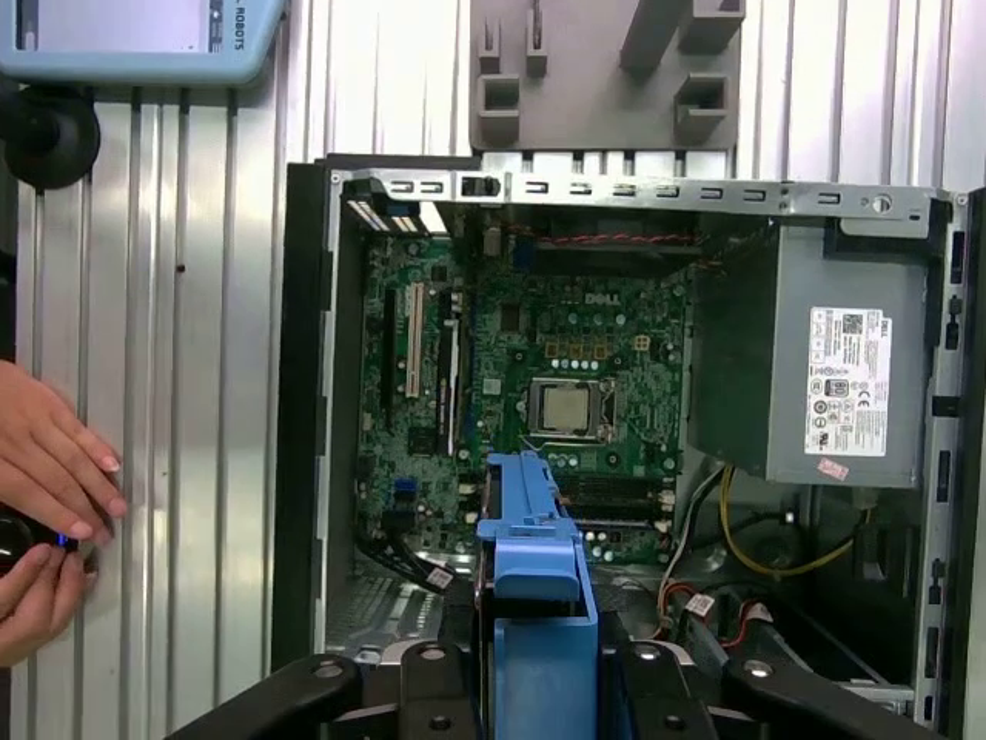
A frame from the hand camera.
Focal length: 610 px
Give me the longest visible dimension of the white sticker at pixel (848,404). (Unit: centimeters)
The actual length of the white sticker at pixel (848,404) is close to 7.8 centimetres.
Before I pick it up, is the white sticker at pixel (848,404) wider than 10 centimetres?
No
